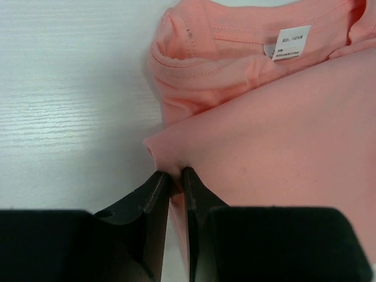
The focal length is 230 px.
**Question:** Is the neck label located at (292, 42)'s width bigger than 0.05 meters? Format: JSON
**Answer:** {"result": false}

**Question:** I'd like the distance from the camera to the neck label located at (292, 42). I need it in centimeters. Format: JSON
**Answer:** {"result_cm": 16.3}

